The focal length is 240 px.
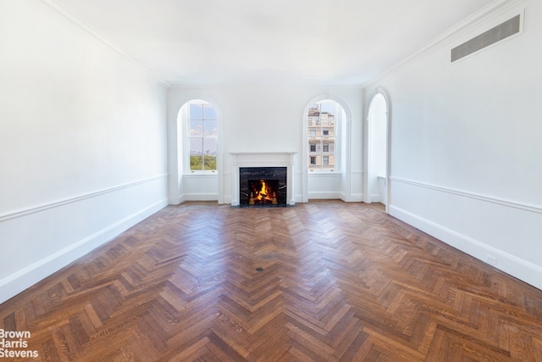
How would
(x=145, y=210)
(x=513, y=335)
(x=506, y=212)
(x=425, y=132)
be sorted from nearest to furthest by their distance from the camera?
(x=513, y=335)
(x=506, y=212)
(x=425, y=132)
(x=145, y=210)

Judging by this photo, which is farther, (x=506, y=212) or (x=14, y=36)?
(x=506, y=212)

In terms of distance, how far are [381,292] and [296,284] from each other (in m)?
0.79

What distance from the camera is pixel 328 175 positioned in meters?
6.67

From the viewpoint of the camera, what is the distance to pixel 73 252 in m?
2.96

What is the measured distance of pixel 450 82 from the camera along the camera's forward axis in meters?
3.37

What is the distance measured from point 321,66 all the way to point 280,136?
200 centimetres

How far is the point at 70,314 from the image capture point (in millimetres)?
1930

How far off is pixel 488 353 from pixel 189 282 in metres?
2.40

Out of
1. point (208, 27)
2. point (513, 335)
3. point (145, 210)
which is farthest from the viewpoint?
point (145, 210)

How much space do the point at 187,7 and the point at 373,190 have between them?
18.2 ft

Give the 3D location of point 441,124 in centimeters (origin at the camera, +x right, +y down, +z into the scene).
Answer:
(256, -85, 355)

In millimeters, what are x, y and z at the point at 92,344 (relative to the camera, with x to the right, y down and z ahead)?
(-1218, 1117, 1613)

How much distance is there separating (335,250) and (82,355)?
2.68 meters

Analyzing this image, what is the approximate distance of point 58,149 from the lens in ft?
9.05

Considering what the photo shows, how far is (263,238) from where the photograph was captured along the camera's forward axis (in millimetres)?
3684

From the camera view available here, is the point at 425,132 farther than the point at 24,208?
Yes

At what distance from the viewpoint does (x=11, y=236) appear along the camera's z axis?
7.38 feet

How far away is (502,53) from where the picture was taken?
266 centimetres

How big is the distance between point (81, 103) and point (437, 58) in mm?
5126

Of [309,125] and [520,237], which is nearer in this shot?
[520,237]

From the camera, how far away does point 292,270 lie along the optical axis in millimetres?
2631

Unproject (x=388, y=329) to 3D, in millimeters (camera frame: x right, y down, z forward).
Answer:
(865, 1092, 1740)
